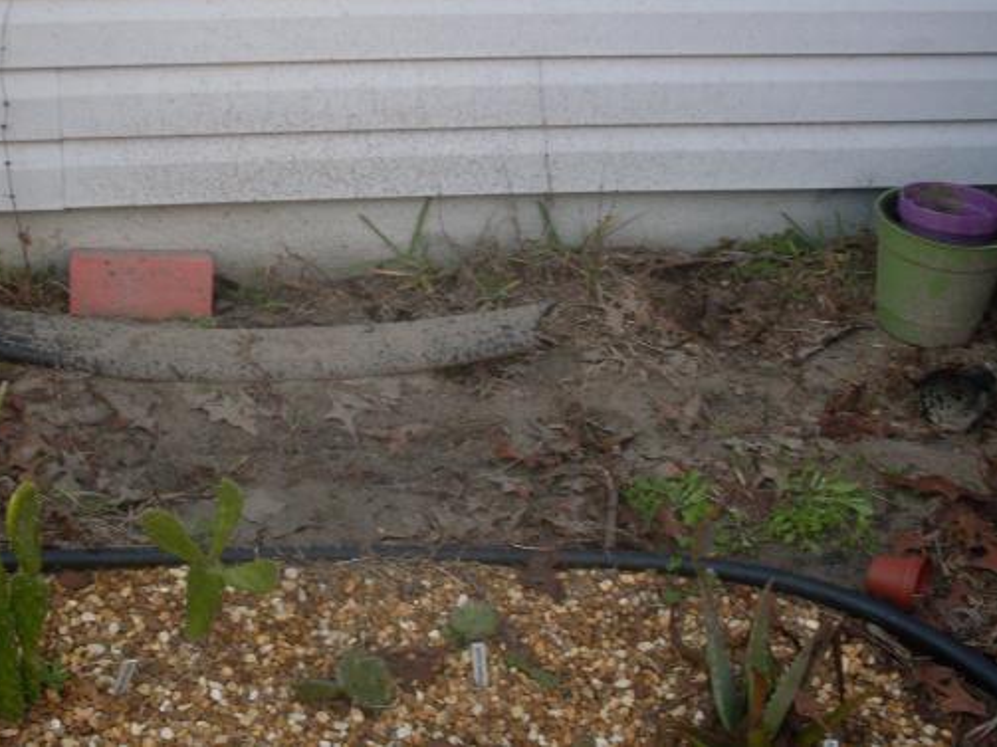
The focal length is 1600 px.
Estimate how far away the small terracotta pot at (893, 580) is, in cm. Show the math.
Endpoints: (863, 579), (928, 579)
Real span: about 14.3 cm
Span in the image = 928 - 863 = 65 px
Depth = focal length * real span / span in the image = 1600 * 14.3 / 65 = 352.0 cm
